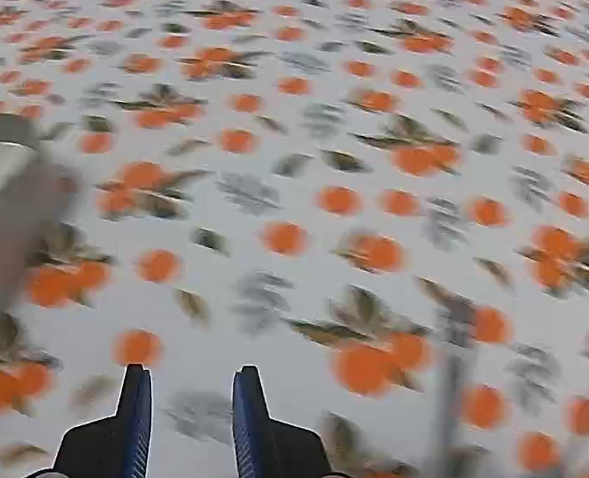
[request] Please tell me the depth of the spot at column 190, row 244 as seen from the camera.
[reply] 28.3 centimetres.
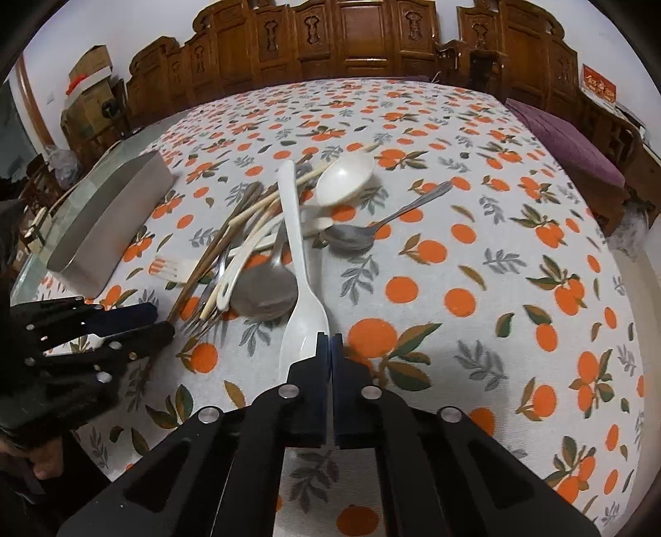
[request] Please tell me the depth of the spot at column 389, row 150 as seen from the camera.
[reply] 25.3 centimetres.
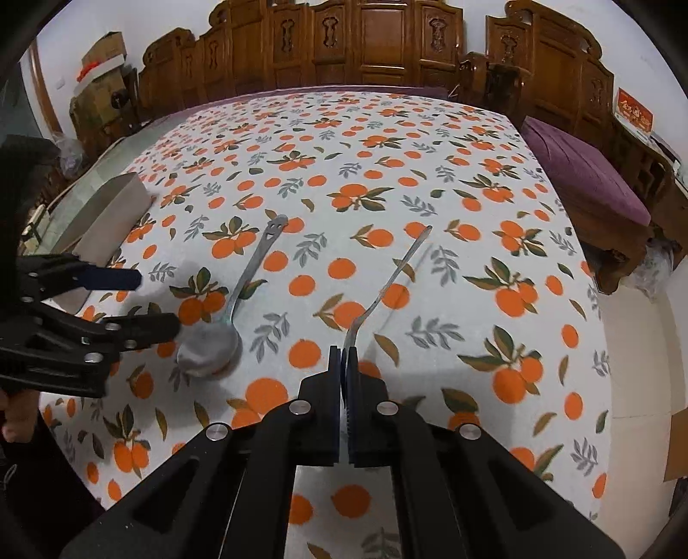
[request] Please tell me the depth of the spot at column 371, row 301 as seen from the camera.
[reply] 18.3 centimetres.
